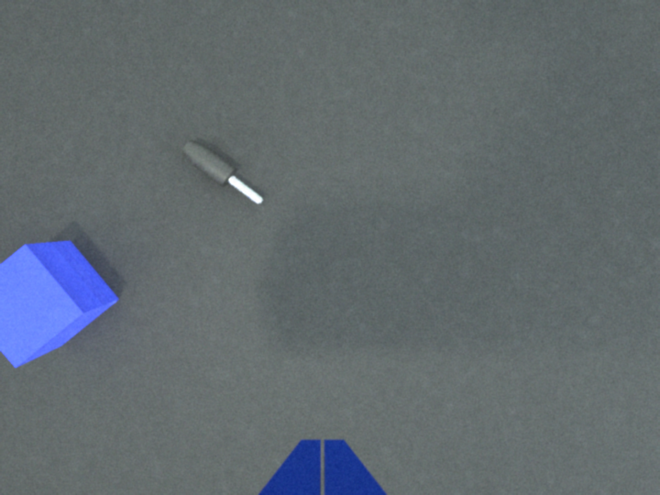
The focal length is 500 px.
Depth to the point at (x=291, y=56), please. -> 23 centimeters
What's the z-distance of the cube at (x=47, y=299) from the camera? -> 20 centimeters
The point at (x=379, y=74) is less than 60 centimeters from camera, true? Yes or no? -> yes
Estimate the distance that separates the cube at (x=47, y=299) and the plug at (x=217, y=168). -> 9 centimeters
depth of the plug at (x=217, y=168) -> 22 centimeters
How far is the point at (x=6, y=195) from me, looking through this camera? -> 23 centimeters
